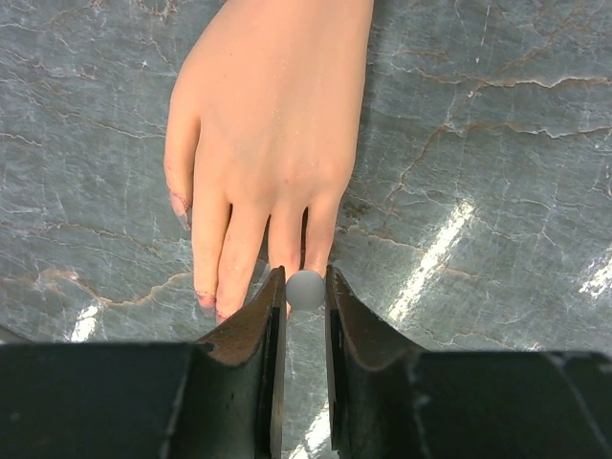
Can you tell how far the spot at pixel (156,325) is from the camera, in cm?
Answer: 23.0 centimetres
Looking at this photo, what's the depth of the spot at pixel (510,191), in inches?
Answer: 7.0 inches
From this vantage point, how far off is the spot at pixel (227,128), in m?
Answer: 0.153 metres
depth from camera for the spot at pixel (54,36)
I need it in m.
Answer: 0.188 metres
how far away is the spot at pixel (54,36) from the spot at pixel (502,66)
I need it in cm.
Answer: 21.8 centimetres
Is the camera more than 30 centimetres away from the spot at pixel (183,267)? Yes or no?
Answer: No
